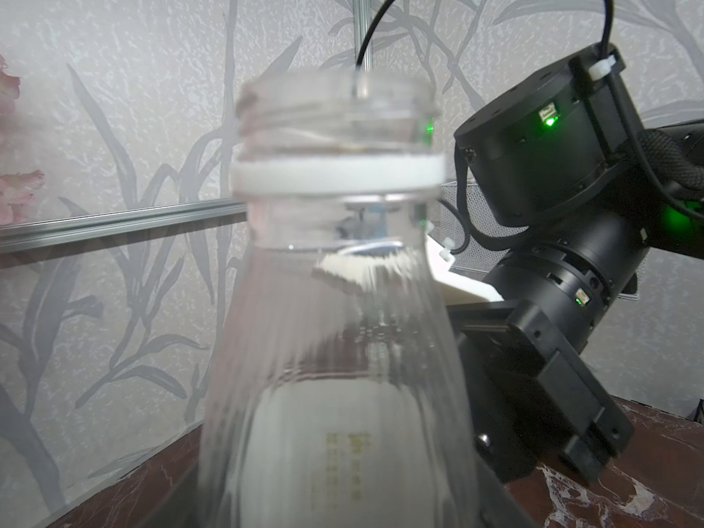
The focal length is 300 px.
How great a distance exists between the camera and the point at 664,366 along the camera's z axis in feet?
1.955

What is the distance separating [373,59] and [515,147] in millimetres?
855

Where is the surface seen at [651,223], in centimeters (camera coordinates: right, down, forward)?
(16.1, -2.0, 16.7)

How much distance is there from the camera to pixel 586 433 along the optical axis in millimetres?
118

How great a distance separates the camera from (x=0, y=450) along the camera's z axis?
38.8 cm

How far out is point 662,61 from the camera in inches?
20.03

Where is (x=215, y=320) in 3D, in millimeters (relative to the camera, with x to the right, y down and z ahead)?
(-287, 111, 611)

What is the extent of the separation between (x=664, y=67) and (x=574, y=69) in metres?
0.593

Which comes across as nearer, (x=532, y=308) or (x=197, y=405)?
(x=532, y=308)

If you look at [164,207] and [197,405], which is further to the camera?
[197,405]

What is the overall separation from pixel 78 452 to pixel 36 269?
28.2 cm

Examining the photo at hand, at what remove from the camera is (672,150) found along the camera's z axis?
0.151 m

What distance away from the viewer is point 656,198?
157mm

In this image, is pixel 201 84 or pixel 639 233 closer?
pixel 639 233

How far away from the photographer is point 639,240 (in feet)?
0.554

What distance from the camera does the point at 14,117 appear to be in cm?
36.3

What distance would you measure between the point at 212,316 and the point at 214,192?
0.238 metres
